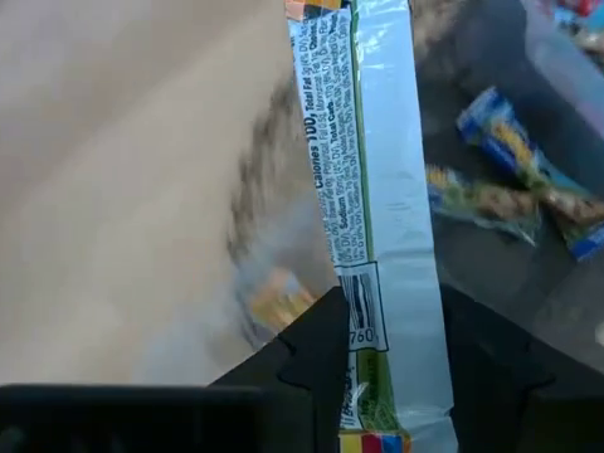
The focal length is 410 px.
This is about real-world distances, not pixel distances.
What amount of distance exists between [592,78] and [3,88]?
1.243 ft

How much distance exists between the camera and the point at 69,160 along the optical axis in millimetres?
273

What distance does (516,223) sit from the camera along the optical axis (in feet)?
0.868

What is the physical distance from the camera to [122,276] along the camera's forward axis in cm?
27.2

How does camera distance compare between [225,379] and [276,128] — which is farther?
[276,128]

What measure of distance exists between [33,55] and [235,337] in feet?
0.728

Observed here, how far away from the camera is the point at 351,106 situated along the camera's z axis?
0.084 meters

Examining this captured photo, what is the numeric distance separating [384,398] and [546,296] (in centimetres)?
25.4

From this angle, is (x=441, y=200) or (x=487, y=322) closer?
(x=487, y=322)

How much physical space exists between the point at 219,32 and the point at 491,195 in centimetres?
21.6

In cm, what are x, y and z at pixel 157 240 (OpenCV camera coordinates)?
(-9.3, 1.0, 27.5)

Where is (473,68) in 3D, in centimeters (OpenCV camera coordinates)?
(12.5, -11.5, 28.6)

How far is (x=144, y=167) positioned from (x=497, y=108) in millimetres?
239

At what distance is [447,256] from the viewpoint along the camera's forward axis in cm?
27.6

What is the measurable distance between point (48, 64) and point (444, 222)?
0.278m

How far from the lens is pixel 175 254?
0.275m

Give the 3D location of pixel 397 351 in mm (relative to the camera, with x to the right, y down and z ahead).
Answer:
(20, 26, 82)

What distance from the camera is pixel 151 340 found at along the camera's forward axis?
0.271 m

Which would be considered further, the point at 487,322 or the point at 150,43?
the point at 150,43

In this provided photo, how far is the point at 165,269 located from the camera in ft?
0.899

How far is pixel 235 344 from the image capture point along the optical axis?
10.65 inches
